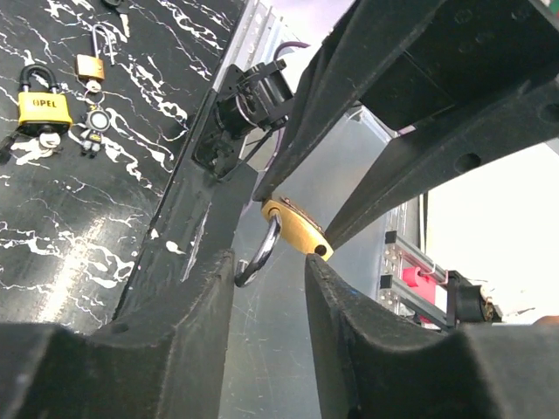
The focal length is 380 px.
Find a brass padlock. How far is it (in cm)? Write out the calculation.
Pixel: (302, 233)
Opposite edges: (266, 201), (329, 256)
Apparent span = sqrt((329 - 266)^2 + (256 - 201)^2) = 84 px
True span: about 3.7 cm
Depth = focal length * true span / apparent span = 380 * 3.7 / 84 = 16.7 cm
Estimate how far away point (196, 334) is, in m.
0.083
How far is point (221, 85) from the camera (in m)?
0.610
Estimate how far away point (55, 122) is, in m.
0.399
